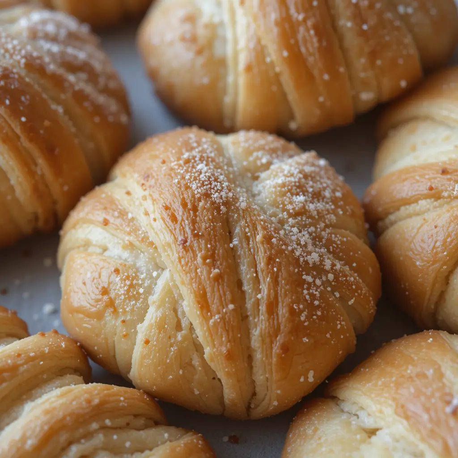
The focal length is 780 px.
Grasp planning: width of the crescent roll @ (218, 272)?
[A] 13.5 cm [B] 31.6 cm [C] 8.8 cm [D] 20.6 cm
[C]
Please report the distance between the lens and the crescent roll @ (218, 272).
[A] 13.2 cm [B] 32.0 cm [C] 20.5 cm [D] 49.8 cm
[C]
